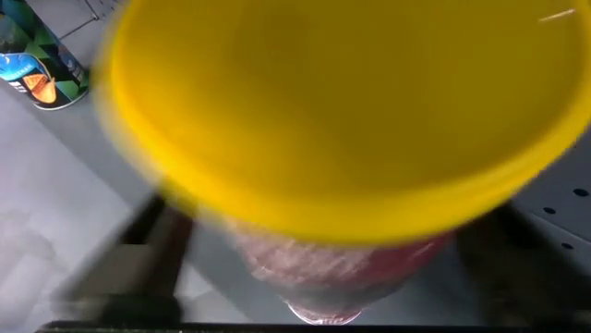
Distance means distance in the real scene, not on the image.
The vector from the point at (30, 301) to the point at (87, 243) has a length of 2.0 inches.
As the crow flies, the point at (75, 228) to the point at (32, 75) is 6.1 inches.
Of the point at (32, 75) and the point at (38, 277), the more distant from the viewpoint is the point at (32, 75).
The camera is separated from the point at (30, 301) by 9.3 inches.
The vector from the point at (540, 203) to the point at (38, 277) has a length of 13.9 inches.
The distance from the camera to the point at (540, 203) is 6.9 inches.
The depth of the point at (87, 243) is 10.1 inches.
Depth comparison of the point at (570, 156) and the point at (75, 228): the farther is the point at (75, 228).
